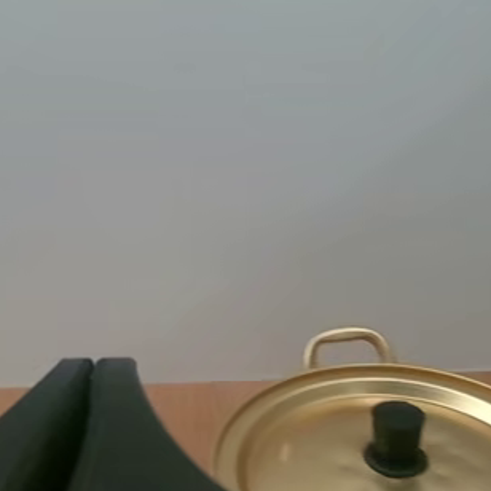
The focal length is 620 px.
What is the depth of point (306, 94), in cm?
42.7
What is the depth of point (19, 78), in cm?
43.7
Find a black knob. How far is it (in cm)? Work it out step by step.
Location: (394, 453)
Edge pixels: (396, 402), (396, 477)
Size in the image = 477 - 402 = 75 px
True size ~ 3.2 cm
Depth = focal length * true size / size in the image = 620 * 3.2 / 75 = 26.5 cm
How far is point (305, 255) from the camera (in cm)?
47.0
